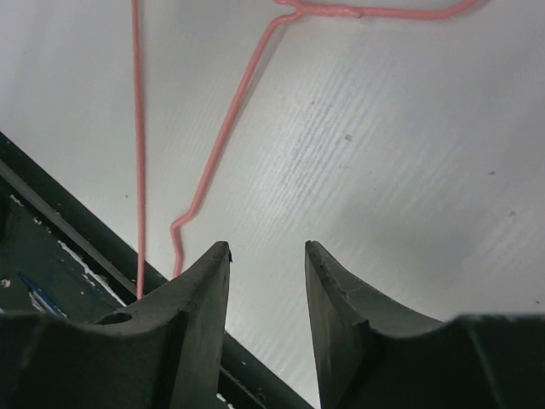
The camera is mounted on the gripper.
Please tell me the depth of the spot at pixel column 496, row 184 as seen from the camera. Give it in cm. 17.0 cm
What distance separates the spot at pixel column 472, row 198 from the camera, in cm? 17.5 cm
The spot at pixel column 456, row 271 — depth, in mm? 183 mm
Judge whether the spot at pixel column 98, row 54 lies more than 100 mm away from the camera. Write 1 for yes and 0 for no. 1
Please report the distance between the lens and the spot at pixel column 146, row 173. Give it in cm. 25.8 cm
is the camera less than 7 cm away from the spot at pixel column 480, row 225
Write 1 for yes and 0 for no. 0
